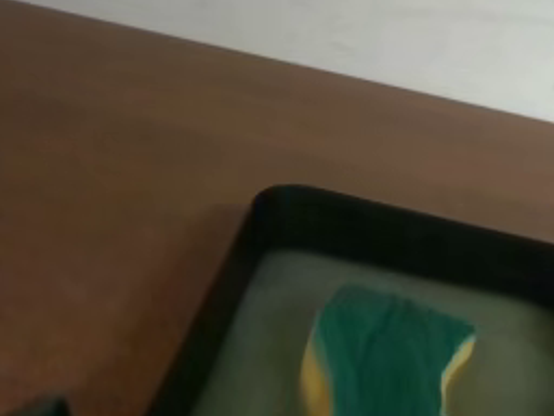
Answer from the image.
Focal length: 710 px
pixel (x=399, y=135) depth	0.540 metres
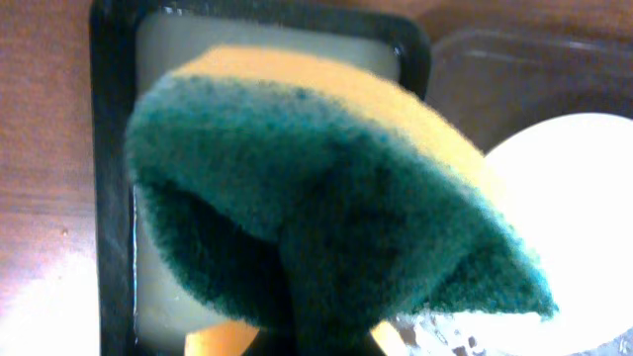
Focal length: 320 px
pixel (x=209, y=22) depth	0.206 metres
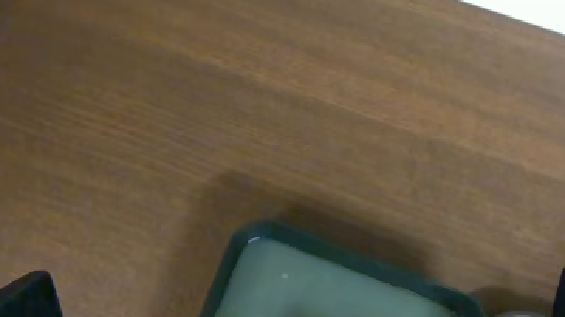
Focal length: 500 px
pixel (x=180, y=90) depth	0.432 metres
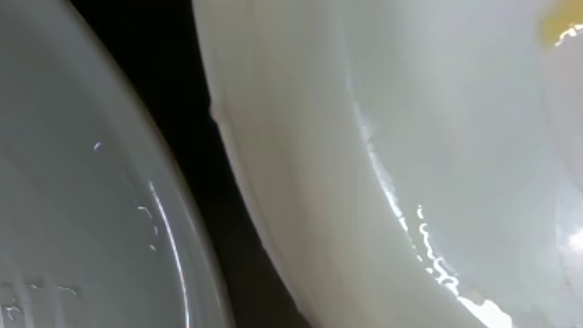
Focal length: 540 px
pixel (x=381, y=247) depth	0.076 metres
